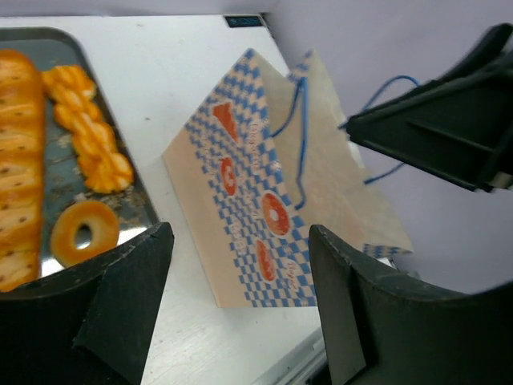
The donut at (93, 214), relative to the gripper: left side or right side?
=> left
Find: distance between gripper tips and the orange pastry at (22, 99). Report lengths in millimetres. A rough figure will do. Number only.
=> 434
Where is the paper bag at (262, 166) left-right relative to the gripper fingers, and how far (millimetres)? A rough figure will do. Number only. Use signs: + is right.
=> +17
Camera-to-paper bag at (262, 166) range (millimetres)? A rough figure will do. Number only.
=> 325
